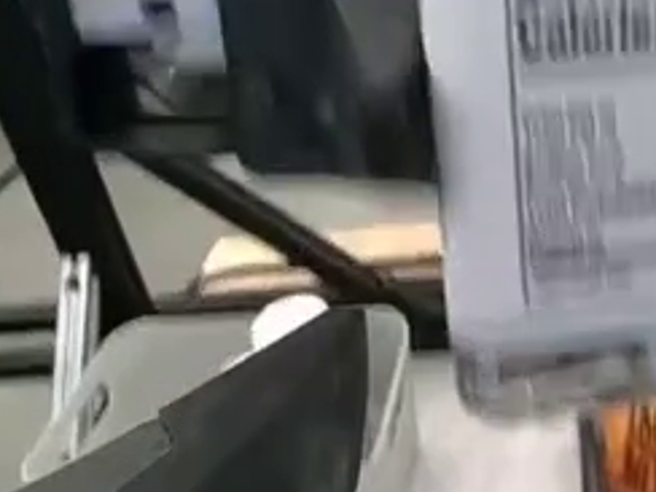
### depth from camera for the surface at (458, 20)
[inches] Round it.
4 in.

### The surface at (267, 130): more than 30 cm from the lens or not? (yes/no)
No.

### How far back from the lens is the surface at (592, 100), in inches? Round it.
4 in.

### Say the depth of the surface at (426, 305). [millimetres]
630 mm.

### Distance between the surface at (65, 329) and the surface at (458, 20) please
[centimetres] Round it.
59 cm.

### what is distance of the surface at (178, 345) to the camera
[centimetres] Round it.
60 cm.

